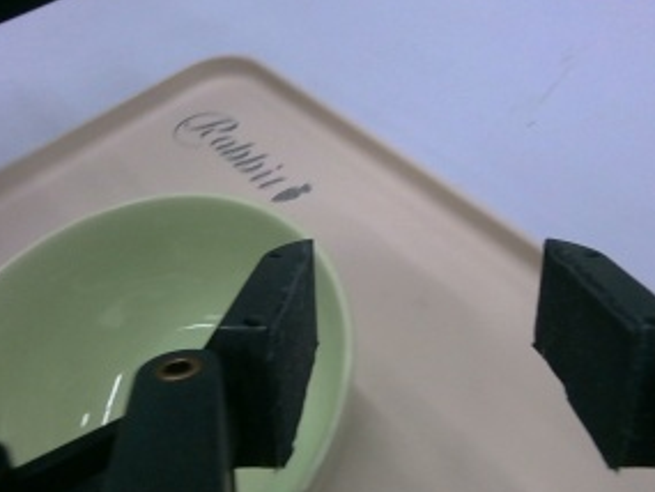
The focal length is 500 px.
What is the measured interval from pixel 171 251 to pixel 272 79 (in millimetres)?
153

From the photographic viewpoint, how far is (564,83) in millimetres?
268

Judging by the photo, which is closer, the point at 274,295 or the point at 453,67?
the point at 274,295

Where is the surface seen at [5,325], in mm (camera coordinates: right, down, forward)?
(-106, 26, 179)

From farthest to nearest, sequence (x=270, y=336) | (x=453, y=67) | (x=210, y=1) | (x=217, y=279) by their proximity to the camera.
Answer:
(x=210, y=1) > (x=453, y=67) > (x=217, y=279) > (x=270, y=336)

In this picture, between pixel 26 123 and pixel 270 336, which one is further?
pixel 26 123

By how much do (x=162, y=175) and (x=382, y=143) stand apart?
0.390 feet

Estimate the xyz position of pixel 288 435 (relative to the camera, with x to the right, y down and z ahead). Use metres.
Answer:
(-0.006, 0.029, 0.078)

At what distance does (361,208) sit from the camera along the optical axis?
0.781 feet

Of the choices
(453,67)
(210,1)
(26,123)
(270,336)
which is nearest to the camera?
(270,336)

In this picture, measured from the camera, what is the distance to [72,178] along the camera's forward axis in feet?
0.945

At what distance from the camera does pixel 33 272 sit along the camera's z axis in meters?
0.181

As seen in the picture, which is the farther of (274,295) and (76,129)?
(76,129)

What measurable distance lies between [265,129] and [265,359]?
22.9 centimetres

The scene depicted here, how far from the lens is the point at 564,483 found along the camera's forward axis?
0.153m

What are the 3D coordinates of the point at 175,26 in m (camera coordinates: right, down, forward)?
(-0.108, -0.159, 0.375)

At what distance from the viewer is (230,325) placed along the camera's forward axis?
75mm

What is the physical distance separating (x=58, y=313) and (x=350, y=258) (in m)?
0.112

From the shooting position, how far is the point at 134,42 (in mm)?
370

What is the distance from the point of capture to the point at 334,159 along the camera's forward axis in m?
0.261

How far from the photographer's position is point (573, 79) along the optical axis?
0.885 ft

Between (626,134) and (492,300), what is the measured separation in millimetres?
123
